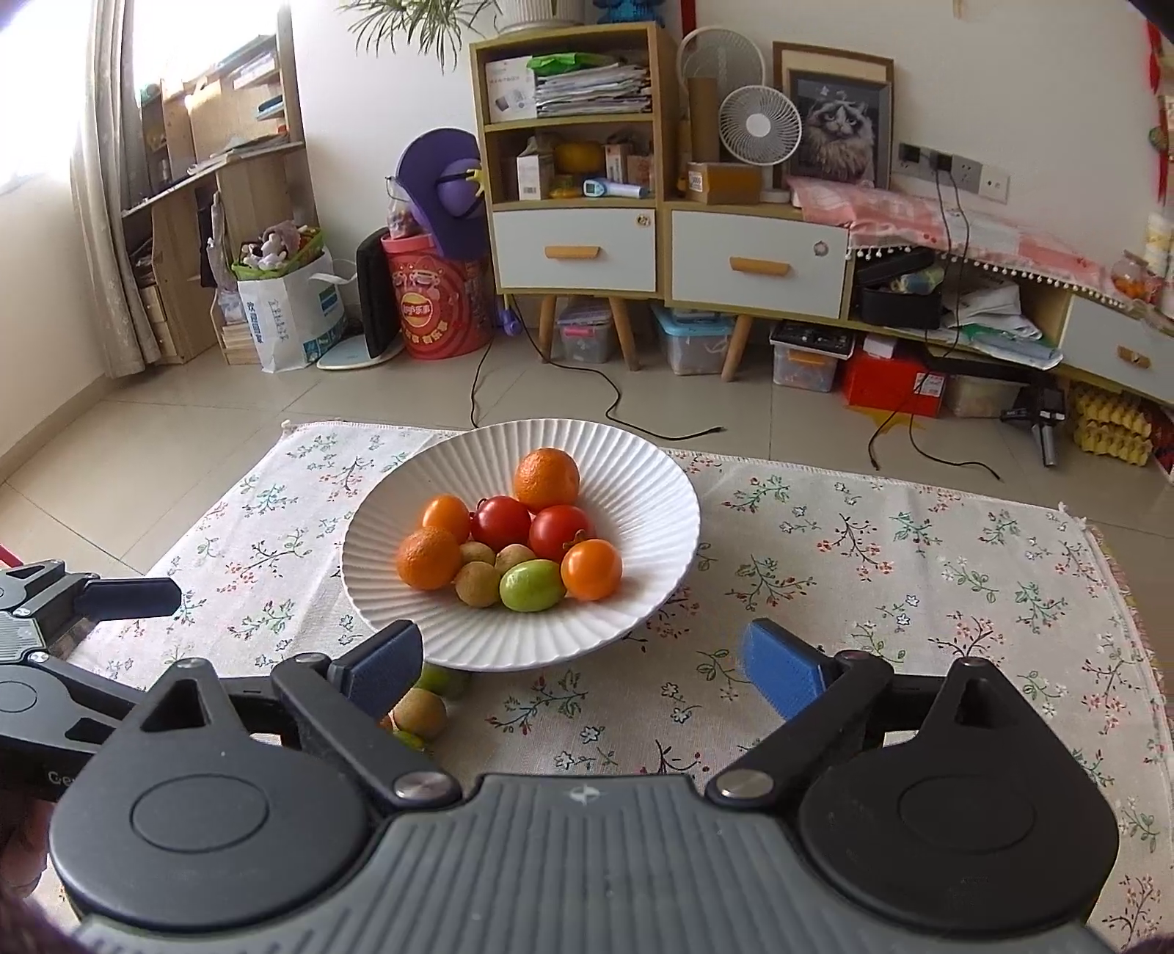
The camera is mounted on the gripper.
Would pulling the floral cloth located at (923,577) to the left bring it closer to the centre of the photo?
Yes.
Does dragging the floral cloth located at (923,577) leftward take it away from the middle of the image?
No.
